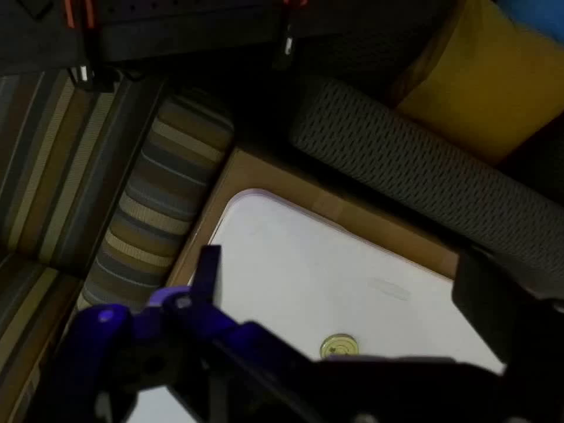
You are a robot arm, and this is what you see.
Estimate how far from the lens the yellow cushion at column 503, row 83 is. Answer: 0.726 metres
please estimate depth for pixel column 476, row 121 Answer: 0.761 metres
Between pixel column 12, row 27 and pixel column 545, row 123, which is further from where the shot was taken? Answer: Pixel column 545, row 123
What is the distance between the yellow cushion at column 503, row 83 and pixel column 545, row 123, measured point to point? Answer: 0.131 metres
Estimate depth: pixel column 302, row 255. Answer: 0.692 metres
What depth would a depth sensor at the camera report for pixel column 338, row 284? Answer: 0.716 metres
